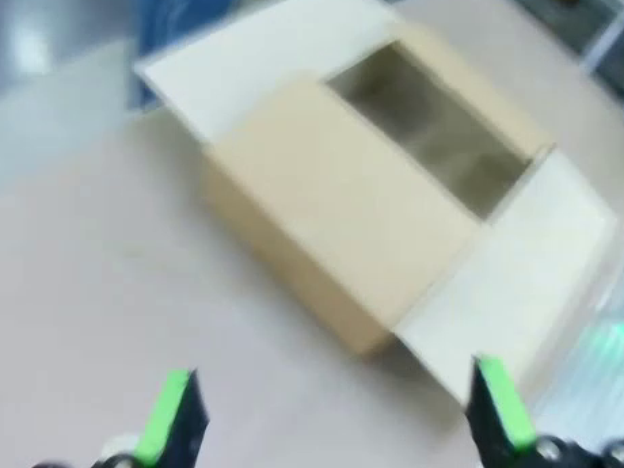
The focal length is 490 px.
Range to the box near (x=324, y=205) (mm)? Digits only. 440
From where this photo was taken, how far away is point (x=345, y=177) (mm)? Digits only. 446
Distance of point (x=567, y=402) from the lens (mm)? Digits only. 686
